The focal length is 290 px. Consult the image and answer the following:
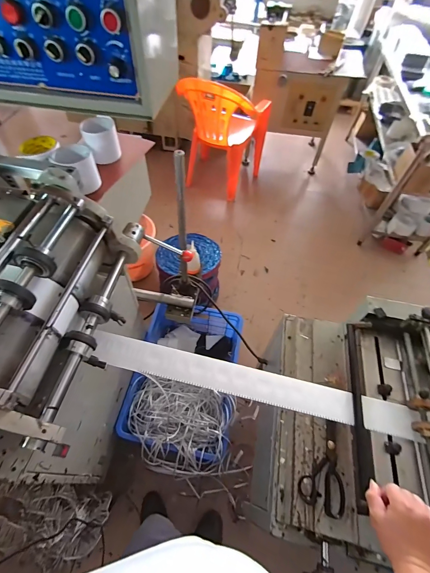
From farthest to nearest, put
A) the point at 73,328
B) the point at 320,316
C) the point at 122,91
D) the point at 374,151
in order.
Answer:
the point at 374,151 → the point at 320,316 → the point at 73,328 → the point at 122,91

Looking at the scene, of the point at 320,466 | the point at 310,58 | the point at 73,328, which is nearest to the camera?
the point at 73,328

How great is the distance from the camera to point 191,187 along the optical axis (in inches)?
86.02

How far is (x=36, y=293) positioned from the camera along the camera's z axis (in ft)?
1.598

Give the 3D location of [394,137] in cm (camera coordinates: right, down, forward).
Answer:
(114.2, -95.5, 187.0)

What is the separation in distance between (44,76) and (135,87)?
0.171 meters

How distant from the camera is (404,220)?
1818mm

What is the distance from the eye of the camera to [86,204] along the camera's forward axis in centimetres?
56.7

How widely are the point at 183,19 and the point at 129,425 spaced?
2.238m

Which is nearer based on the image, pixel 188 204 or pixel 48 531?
pixel 48 531

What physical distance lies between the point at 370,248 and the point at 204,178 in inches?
49.59

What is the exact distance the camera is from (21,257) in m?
0.460

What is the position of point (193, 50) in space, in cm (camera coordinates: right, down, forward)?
(-14.1, -154.2, 182.1)

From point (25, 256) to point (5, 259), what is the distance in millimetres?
33

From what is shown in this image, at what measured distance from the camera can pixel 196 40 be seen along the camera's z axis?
178.3 centimetres

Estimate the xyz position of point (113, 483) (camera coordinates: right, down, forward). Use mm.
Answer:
(-411, 790, 1150)

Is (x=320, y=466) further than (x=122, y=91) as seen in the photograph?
Yes

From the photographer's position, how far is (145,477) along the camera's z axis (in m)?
1.167

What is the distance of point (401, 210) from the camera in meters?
1.905

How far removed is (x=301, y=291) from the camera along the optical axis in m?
1.699

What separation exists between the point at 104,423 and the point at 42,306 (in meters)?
0.610

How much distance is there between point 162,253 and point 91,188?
816mm
